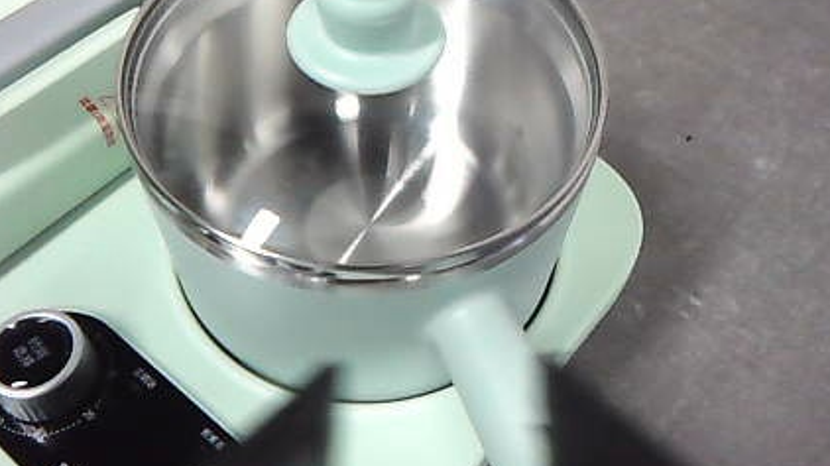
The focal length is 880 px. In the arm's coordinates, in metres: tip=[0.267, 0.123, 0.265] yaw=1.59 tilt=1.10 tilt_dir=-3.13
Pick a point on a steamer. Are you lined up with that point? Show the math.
Steamer: pixel (384, 299)
Where the gripper would land if lowered straight down: below the image
Gap right in the image ≈ -0.012 m
Gap up in the image ≈ 0.083 m
Image right, in the arm's axes = (cos(yaw), sin(yaw)) = (cos(1.59), sin(1.59)) = (-0.019, 1.000)
Image up, in the arm's axes = (-sin(yaw), cos(yaw)) = (-1.000, -0.019)
Move = gap right × image right + gap up × image up = -0.012 × (-0.019, 1.000) + 0.083 × (-1.000, -0.019) = (-0.083, -0.014) m
Goal = tip + move = (0.267, 0.123) + (-0.083, -0.014) = (0.184, 0.109) m
Length of the move = √((-0.083)² + (-0.014)²) = 0.084 m
Lined up (within 0.02 m)? 0.084 ≥ 0.02, so no
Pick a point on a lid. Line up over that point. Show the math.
Lid: pixel (364, 91)
Where the gripper would land if lowered straight down: below the image
Gap right in the image ≈ -0.020 m
Gap up in the image ≈ 0.135 m
Image right, in the arm's axes = (cos(yaw), sin(yaw)) = (cos(1.59), sin(1.59)) = (-0.019, 1.000)
Image up, in the arm's axes = (-sin(yaw), cos(yaw)) = (-1.000, -0.019)
Move = gap right × image right + gap up × image up = -0.020 × (-0.019, 1.000) + 0.135 × (-1.000, -0.019) = (-0.135, -0.023) m
Goal = tip + move = (0.267, 0.123) + (-0.135, -0.023) = (0.132, 0.100) m
Length of the move = √((-0.135)² + (-0.023)²) = 0.137 m
Lined up before moving (within 0.02 m)? 0.137 ≥ 0.02, so no
